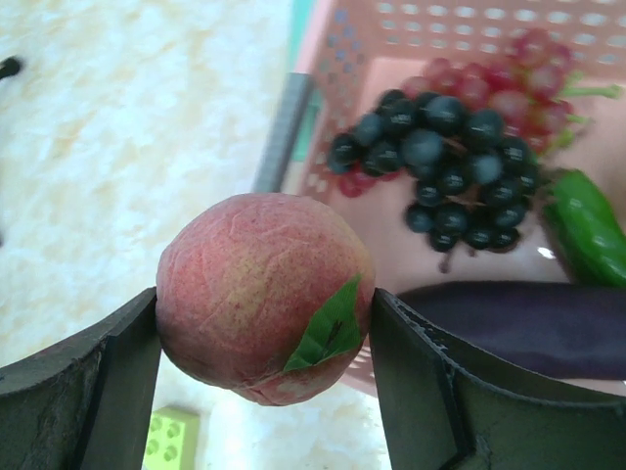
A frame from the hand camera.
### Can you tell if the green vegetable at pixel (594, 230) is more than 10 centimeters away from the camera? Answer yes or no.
yes

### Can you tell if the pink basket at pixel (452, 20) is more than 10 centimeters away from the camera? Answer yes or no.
yes

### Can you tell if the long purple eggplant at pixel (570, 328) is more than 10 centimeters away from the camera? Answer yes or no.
yes

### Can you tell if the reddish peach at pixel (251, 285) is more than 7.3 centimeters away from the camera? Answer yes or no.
yes

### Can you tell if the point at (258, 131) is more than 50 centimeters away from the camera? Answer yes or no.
no

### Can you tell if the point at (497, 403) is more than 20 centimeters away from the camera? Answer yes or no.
no

